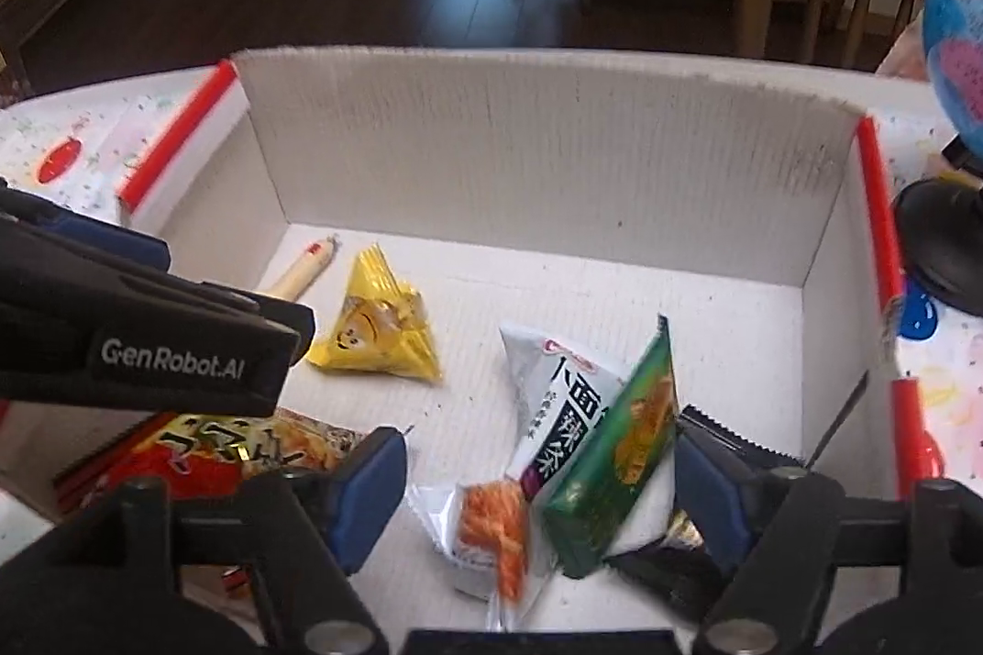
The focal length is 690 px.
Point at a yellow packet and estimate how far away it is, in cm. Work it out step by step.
Pixel: (381, 330)
Edges: (373, 371), (385, 258)
Apparent size = √((385 - 373)² + (371 - 258)²) = 114 px
Physical size ≈ 4.9 cm
Depth = focal length · physical size / apparent size = 690 · 4.9 / 114 = 29.7 cm
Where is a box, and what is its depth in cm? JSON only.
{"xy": [575, 194], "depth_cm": 31.0}
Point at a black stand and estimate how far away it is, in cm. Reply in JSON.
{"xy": [967, 251], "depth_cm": 32.0}
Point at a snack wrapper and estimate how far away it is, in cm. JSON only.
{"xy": [585, 505], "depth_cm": 20.9}
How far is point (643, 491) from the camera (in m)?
0.232
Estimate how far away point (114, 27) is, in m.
2.152
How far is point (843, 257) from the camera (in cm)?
25.1
